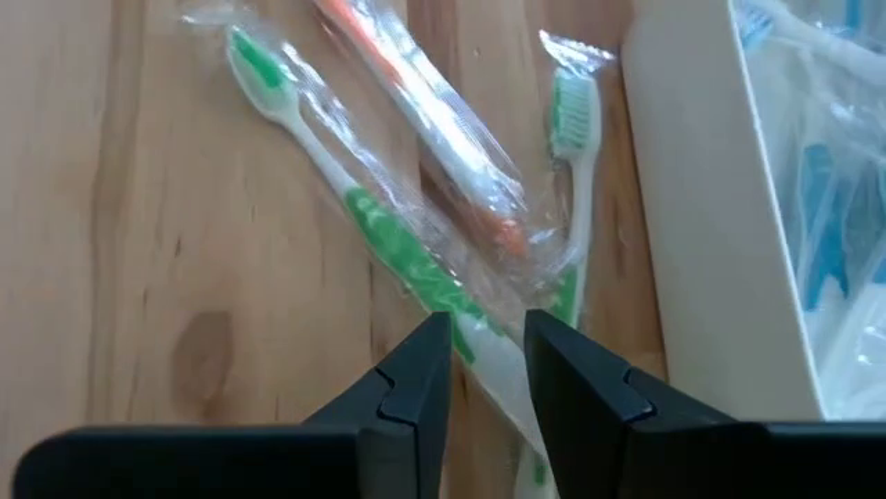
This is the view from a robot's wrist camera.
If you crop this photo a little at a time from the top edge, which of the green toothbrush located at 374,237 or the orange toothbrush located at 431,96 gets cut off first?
the orange toothbrush

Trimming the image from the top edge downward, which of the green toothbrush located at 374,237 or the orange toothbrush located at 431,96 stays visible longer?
the green toothbrush

